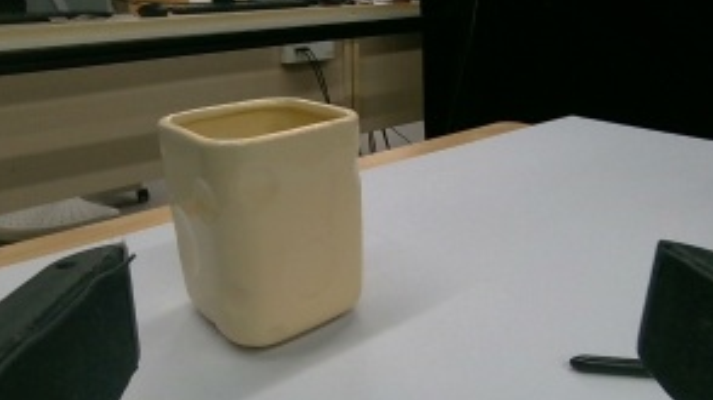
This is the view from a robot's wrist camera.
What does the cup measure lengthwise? 0.132m
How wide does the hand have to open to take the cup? 0.094m
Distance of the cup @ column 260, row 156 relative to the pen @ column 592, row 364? 0.178m
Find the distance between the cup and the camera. 0.223m
